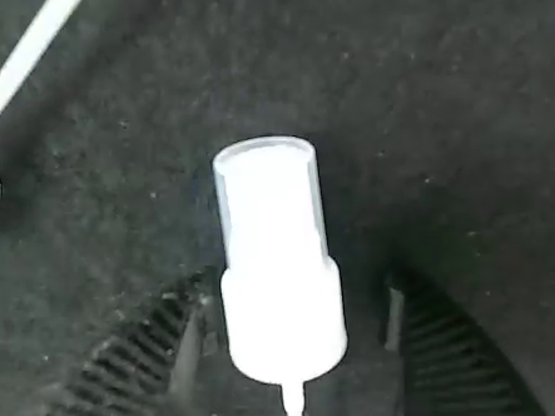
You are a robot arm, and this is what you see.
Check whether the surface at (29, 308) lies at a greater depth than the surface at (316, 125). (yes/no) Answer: Yes.
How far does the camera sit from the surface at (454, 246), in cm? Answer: 10.4
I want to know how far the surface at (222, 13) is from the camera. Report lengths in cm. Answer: 8.6
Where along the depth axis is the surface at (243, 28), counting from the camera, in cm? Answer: 8.7
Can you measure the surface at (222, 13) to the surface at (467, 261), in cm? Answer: 6.2
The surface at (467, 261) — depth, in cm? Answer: 10.6
